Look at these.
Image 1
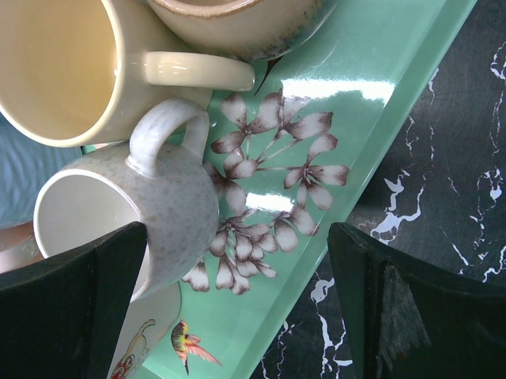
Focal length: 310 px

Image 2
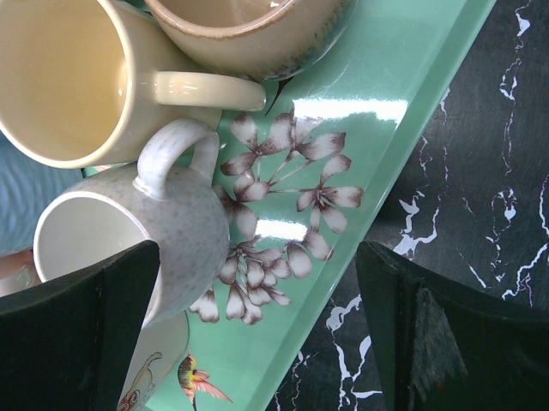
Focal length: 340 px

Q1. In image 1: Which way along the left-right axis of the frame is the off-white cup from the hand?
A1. Left.

